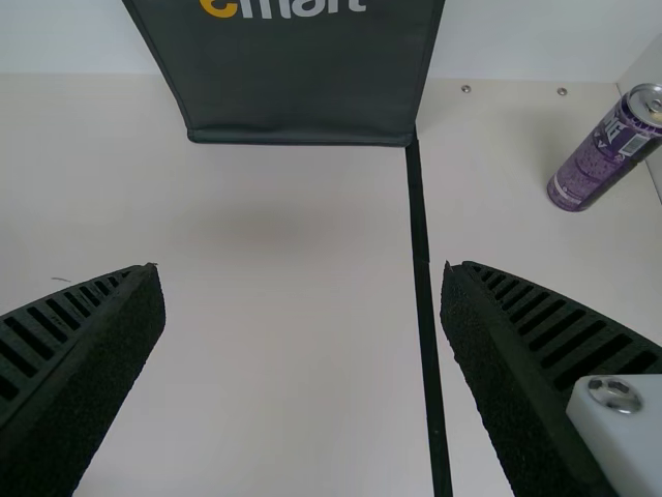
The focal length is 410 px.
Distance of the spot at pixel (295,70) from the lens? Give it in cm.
43.1
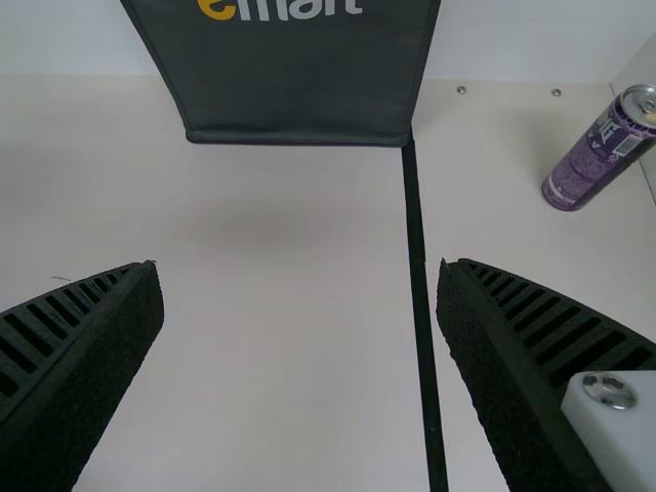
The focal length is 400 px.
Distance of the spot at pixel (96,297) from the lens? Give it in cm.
9.3
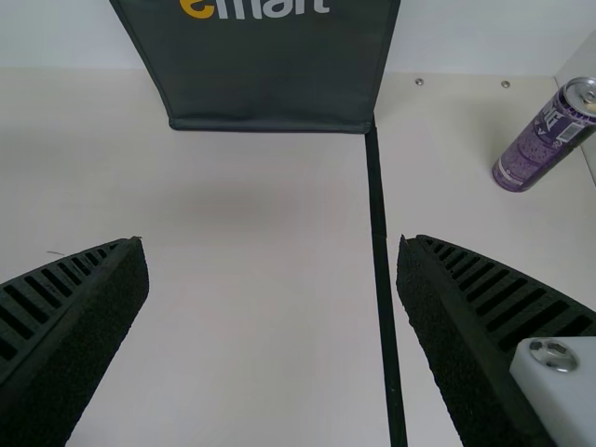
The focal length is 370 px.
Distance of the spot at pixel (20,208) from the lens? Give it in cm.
47.6
